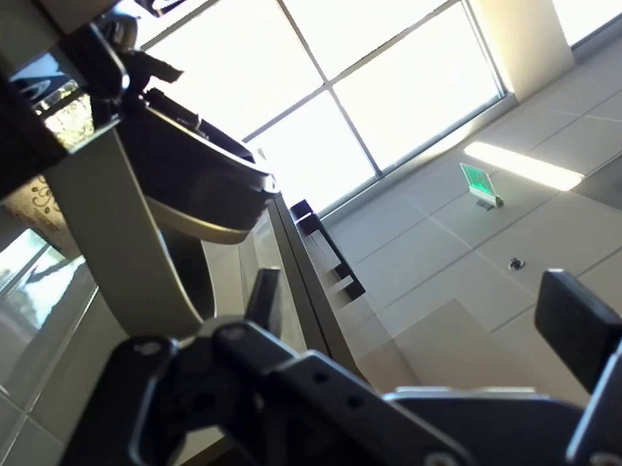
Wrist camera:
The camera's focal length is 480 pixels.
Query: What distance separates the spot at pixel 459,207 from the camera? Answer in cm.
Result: Roughly 319.3 cm.
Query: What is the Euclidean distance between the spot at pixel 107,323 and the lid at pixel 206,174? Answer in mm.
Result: It comes to 685 mm.
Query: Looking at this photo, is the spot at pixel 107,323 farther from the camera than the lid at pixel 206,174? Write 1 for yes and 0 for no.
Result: 1
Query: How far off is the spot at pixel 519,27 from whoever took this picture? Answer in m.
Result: I'd say 3.803 m.
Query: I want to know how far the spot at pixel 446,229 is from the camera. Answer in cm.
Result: Its depth is about 306.7 cm.
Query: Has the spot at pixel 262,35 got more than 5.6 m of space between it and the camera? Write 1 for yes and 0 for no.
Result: 0
